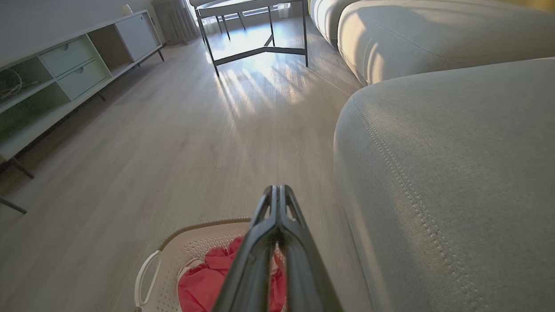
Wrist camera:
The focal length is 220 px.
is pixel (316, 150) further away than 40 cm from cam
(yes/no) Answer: yes
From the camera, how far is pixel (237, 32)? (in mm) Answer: 3027
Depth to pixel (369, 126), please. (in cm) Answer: 35.8
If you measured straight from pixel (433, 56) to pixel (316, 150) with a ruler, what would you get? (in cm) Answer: 44.8
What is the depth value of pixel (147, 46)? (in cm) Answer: 215.3
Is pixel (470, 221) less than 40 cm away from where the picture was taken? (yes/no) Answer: yes
